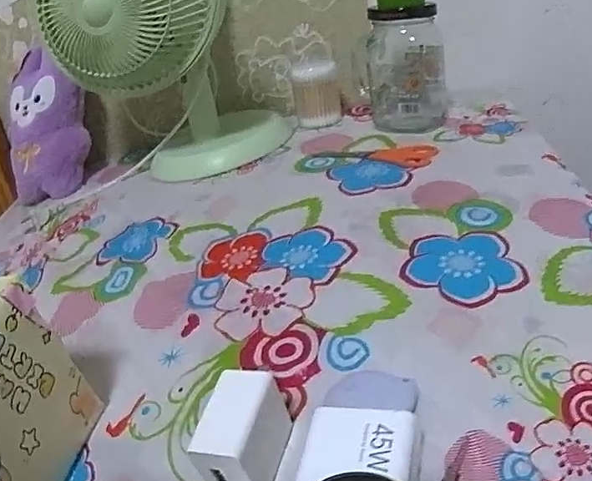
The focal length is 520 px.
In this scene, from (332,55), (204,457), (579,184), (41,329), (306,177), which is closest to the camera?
(204,457)

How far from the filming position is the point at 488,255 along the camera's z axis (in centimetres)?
32.3

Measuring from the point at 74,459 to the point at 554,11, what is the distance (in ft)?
2.305

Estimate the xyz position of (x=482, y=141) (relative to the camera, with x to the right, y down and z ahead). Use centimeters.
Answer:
(18.3, -10.6, 49.5)

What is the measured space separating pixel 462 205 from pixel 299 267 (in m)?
0.138

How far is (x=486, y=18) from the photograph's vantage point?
0.600 metres

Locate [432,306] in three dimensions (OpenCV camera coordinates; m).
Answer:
(0.078, 0.038, 0.288)

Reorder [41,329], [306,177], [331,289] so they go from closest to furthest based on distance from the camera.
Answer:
1. [41,329]
2. [331,289]
3. [306,177]

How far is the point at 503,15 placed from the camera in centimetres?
59.4

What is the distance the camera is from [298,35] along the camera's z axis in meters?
0.641

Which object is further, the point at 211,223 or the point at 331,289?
the point at 211,223

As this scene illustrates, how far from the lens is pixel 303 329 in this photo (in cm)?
29.5

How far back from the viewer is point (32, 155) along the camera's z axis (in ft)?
2.034

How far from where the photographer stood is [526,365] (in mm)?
234

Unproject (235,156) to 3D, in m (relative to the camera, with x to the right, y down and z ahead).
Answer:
(-0.068, -0.092, 0.554)

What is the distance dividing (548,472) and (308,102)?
20.16 inches

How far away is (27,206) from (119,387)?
1.608ft

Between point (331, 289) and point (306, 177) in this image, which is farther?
point (306, 177)

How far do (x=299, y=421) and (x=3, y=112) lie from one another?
0.726 metres

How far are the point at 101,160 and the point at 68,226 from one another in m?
0.222

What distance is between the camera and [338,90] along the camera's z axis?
608mm

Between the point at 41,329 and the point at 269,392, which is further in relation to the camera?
the point at 41,329

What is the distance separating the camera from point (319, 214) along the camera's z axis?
41.7 centimetres
